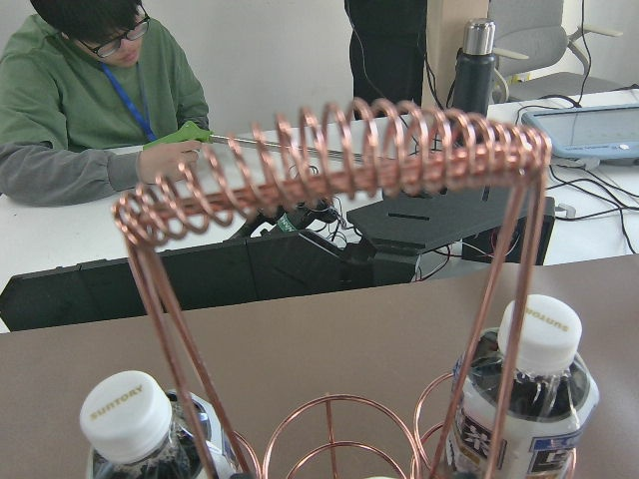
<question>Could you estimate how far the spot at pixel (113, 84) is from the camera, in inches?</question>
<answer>45.1 in.</answer>
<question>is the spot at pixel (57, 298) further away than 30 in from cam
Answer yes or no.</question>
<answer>No.</answer>
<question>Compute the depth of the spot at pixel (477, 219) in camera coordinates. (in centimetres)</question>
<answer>56.1 cm.</answer>
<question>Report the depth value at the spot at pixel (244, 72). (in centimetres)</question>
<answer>222.4 cm.</answer>
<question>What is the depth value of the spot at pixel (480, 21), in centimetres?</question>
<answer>85.6 cm.</answer>
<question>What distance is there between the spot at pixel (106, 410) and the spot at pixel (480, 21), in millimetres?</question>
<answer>912 mm.</answer>
